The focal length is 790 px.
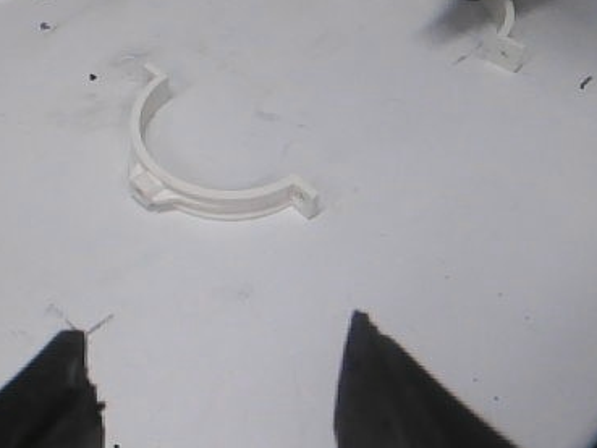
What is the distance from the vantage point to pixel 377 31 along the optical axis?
572 millimetres

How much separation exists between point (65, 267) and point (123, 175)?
73 millimetres

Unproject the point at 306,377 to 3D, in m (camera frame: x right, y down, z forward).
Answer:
(0.004, 0.077, 0.400)

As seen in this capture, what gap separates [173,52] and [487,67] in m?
0.216

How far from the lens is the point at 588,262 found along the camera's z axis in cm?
46.1

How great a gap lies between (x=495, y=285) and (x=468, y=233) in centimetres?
3.6

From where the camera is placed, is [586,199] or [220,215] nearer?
[220,215]

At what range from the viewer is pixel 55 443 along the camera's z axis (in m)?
0.094

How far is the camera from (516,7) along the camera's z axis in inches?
23.72

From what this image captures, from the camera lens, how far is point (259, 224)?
0.456 meters

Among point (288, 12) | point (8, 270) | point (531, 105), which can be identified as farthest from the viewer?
point (288, 12)

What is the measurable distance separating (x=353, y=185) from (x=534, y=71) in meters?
0.169

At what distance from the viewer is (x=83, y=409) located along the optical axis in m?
0.108

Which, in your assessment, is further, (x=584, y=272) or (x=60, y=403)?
(x=584, y=272)

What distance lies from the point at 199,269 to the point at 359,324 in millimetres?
315

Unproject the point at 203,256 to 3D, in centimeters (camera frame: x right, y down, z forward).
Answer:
(-5.3, 1.8, 43.8)

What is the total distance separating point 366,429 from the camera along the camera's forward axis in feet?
0.366

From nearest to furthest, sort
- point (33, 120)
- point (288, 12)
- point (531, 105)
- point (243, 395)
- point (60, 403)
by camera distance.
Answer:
1. point (60, 403)
2. point (243, 395)
3. point (33, 120)
4. point (531, 105)
5. point (288, 12)

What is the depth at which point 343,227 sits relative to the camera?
1.512ft

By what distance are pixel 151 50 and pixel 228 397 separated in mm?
261

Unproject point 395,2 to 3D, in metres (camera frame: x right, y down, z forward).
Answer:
(0.071, -0.164, 0.595)

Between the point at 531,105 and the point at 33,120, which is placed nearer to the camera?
the point at 33,120

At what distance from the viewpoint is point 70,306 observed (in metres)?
0.410
